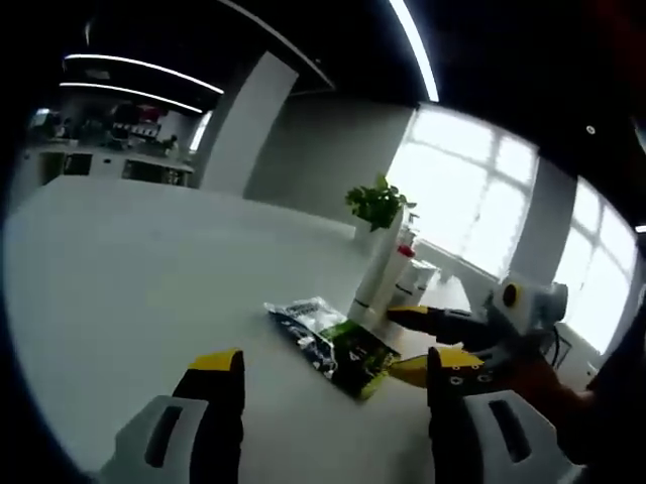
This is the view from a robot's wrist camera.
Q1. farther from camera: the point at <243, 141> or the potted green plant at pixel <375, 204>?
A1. point at <243, 141>

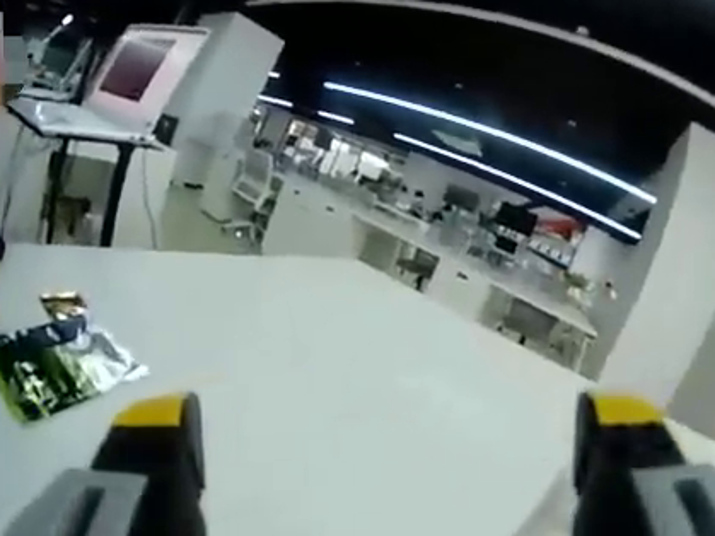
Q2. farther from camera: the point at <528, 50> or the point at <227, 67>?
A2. point at <227, 67>

